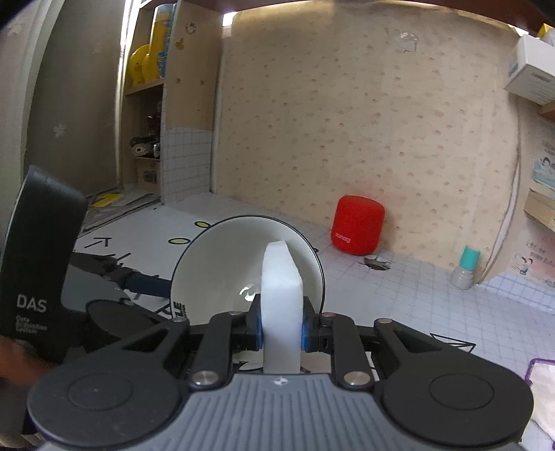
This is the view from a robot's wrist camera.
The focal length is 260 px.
Operator: Is the red speaker too wide for the jaws at an opening of 0.038m?
Robot: Yes
Operator: Would getting the white sponge block @ <281, 288> to the red speaker involve moving it closer to the camera or farther from the camera?
Robot: Farther
Operator: If someone dragged the teal-capped bottle to the white sponge block @ <281, 288>, would that drag bring the object closer to the camera or farther from it?
Robot: Closer
